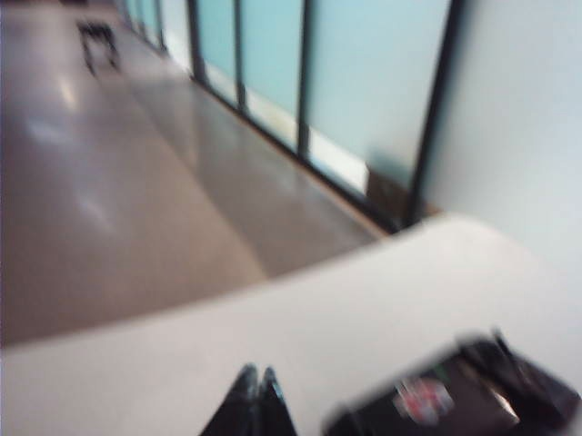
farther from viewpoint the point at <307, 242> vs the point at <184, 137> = The point at <184, 137>.
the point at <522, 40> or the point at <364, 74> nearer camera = The point at <522, 40>.
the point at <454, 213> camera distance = 168 centimeters.
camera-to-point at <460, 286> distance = 53 centimeters.
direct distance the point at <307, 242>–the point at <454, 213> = 68 centimeters.
